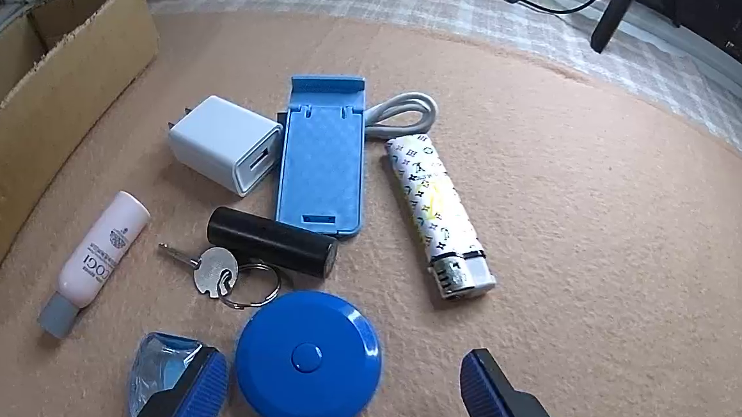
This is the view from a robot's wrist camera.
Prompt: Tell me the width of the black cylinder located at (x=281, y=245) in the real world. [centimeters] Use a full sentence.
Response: The real width of the black cylinder located at (x=281, y=245) is roughly 1.6 cm.

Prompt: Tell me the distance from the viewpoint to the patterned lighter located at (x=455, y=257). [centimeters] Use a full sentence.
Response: The distance between the lens and the patterned lighter located at (x=455, y=257) is 14.7 cm.

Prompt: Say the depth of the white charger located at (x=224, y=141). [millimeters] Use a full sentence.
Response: Along the camera's viewing axis, the white charger located at (x=224, y=141) is 164 mm out.

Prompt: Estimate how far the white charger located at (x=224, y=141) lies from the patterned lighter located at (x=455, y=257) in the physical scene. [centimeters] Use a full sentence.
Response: The real-world distance between the patterned lighter located at (x=455, y=257) and the white charger located at (x=224, y=141) is approximately 10.9 cm.

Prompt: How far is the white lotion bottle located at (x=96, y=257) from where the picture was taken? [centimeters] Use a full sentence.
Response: Looking through the camera, the white lotion bottle located at (x=96, y=257) is about 14.4 cm away.

